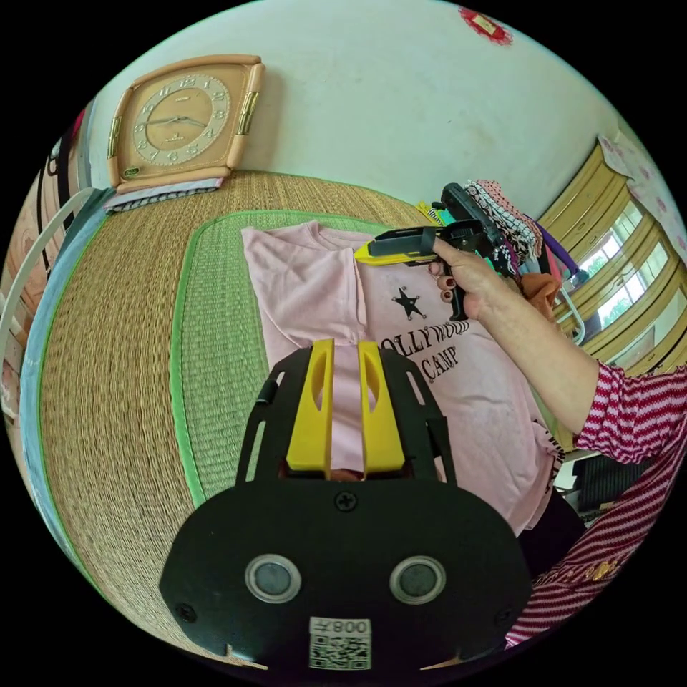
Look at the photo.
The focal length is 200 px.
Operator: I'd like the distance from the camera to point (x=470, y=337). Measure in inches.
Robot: Around 14.0 in
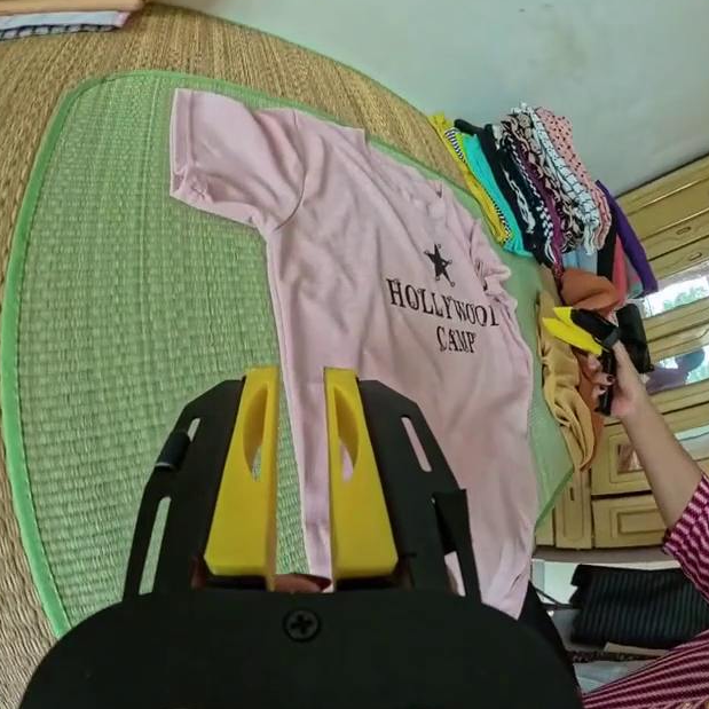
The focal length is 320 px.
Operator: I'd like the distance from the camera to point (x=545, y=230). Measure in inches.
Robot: Around 24.8 in
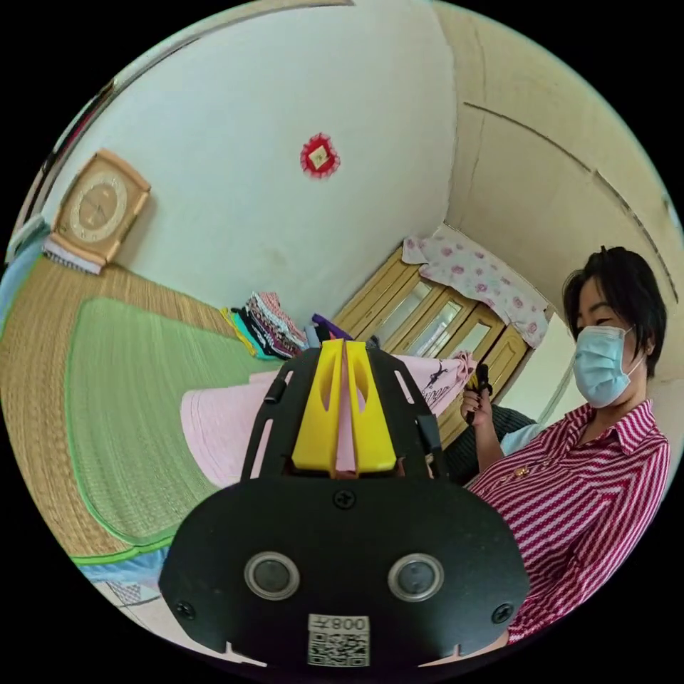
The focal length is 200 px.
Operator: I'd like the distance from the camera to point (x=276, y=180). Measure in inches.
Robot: Around 29.4 in
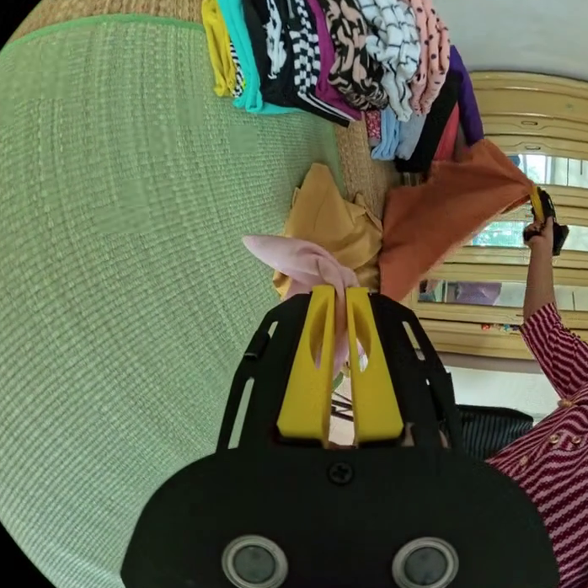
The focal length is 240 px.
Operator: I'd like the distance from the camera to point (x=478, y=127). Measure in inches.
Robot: Around 21.0 in
